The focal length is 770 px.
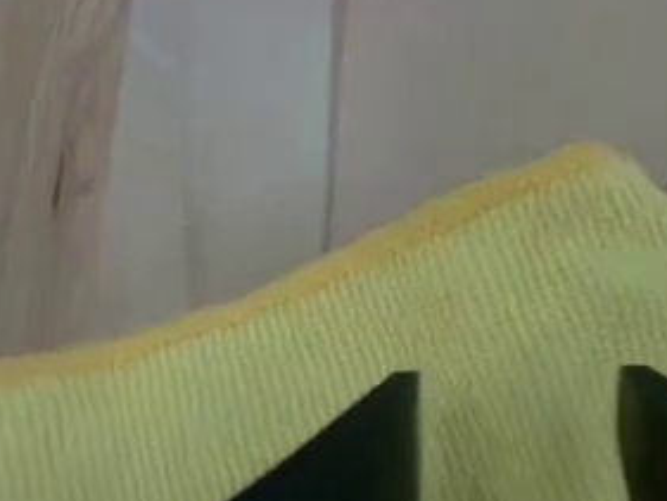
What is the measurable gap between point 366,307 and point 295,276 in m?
0.01

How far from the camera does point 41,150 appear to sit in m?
0.17

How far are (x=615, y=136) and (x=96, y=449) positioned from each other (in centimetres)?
10.8

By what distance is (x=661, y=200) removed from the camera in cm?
12.6

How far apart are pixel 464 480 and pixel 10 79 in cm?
12.6

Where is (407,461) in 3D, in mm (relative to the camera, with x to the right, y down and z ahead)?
(9, 24, 87)

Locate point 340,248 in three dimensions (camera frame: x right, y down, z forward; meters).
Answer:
(0.002, 0.000, 0.145)

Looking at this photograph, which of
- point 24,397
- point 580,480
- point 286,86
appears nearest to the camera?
point 580,480

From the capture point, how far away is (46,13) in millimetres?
179

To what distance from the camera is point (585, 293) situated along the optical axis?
0.12 metres

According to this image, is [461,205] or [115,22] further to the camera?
[115,22]

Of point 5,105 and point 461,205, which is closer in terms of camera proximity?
point 461,205

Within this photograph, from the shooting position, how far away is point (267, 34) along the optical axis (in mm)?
166

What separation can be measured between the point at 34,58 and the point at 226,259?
0.218 ft

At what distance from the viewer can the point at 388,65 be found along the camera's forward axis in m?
0.16

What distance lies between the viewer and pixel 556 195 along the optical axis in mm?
130

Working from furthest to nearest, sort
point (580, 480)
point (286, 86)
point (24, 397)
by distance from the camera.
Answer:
point (286, 86) → point (24, 397) → point (580, 480)

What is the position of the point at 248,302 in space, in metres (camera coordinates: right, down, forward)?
(-0.014, 0.009, 0.135)

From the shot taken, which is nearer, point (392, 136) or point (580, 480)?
point (580, 480)

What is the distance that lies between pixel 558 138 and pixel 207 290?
0.07 metres

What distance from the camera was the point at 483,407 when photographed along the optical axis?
0.12m

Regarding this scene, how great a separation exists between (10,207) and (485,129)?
3.73 inches

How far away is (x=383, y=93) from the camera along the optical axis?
0.510 feet
